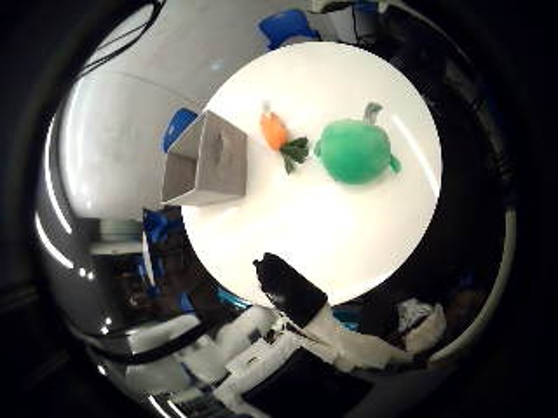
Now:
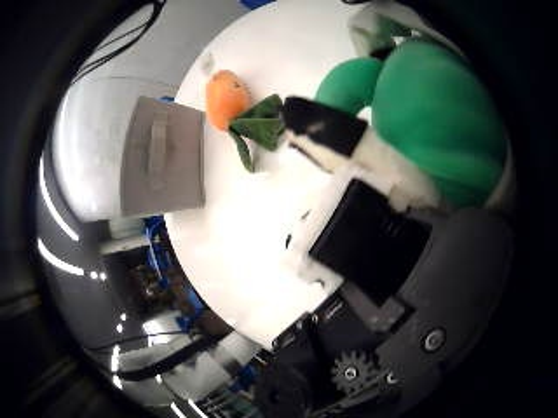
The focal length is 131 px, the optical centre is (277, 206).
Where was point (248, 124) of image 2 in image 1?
[291, 149]
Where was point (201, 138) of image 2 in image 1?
[245, 151]
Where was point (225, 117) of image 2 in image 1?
[278, 143]
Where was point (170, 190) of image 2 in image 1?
[228, 180]
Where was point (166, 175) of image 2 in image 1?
[227, 169]
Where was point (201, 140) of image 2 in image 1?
[245, 152]
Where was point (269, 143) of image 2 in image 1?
[300, 160]
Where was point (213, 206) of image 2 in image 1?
[253, 198]
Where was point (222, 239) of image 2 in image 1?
[259, 216]
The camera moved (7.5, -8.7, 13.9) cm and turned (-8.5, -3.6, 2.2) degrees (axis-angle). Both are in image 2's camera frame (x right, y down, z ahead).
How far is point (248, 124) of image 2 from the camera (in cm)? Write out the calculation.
In image 1: (291, 149)
Lens distortion: too large to triangulate
Depth by eye ≈ 12.3 cm
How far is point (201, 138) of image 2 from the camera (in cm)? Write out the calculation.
In image 1: (245, 151)
Lens distortion: too large to triangulate
Depth by eye ≈ 23.6 cm
